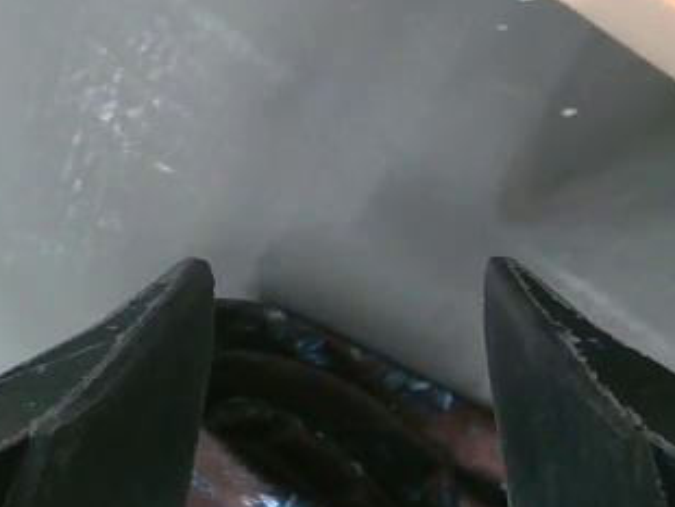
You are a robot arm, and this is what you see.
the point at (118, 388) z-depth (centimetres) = 9.2
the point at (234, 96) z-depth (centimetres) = 17.0
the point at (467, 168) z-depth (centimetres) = 15.6
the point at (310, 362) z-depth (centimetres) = 19.5
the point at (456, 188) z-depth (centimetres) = 16.0
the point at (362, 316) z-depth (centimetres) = 19.1
